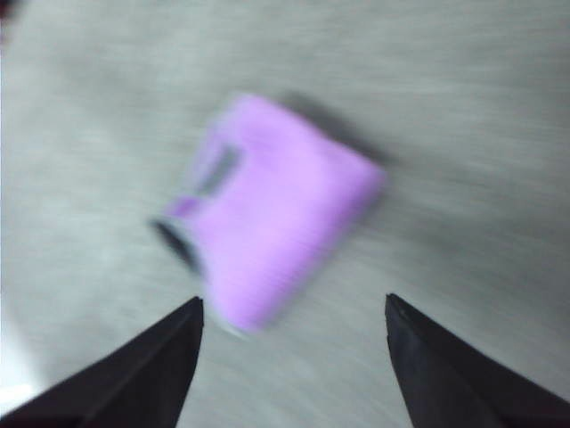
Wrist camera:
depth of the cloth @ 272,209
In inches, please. 9.4
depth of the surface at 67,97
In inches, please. 18.5
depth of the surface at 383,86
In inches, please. 9.9
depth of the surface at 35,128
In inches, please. 19.6
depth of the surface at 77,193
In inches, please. 16.3
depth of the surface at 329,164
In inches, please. 8.2
